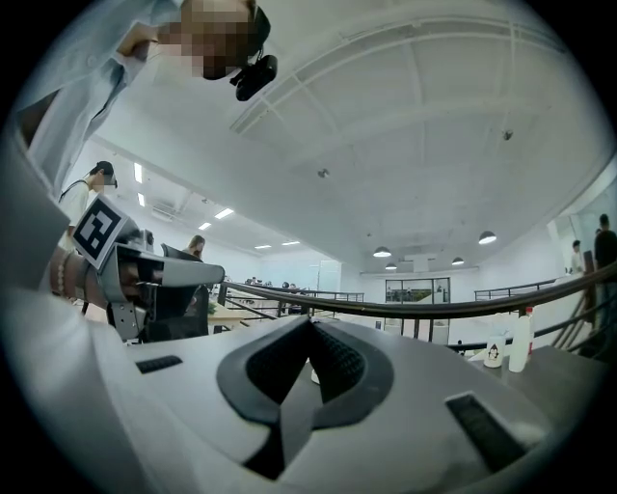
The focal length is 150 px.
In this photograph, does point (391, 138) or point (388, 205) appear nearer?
point (391, 138)

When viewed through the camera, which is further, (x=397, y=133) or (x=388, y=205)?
(x=388, y=205)

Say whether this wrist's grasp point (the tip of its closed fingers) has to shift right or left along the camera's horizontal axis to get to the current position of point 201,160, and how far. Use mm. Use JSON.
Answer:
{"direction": "left", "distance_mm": 1608}

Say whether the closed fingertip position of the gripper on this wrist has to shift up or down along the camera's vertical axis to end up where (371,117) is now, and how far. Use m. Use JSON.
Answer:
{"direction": "up", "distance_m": 2.098}

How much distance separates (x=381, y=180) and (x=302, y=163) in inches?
73.91

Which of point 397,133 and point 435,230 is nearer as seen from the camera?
point 397,133

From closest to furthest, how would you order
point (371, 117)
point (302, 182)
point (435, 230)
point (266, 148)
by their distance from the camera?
point (371, 117) → point (266, 148) → point (302, 182) → point (435, 230)

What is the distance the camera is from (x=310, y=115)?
6.268ft

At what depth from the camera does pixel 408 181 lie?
293.0 cm

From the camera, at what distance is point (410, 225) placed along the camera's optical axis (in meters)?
4.506

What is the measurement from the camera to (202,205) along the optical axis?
15.230 feet

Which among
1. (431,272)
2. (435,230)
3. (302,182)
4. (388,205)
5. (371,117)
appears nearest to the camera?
(371,117)

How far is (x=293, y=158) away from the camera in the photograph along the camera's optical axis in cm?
278.2

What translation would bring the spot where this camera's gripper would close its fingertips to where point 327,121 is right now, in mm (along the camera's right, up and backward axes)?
(291, 2098, -1877)

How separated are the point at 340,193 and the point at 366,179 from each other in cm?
78.1

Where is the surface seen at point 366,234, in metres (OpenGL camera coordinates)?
(2.219, 0.379, -5.487)

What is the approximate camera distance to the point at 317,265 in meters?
5.969

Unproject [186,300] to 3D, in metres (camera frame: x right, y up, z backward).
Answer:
(-0.164, -0.074, -0.153)

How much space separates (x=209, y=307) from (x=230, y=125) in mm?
2692

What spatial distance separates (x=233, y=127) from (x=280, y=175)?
1.270m

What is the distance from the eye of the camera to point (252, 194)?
2429 mm

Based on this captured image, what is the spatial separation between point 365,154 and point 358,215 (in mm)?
2221

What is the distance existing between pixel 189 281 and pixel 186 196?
19.957 feet

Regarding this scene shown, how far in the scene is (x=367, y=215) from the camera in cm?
444.8

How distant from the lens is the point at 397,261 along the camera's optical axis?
6.082 meters

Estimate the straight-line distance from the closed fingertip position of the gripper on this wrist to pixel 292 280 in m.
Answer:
6.109

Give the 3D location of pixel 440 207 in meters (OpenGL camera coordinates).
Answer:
(3.843, 1.085, -3.407)
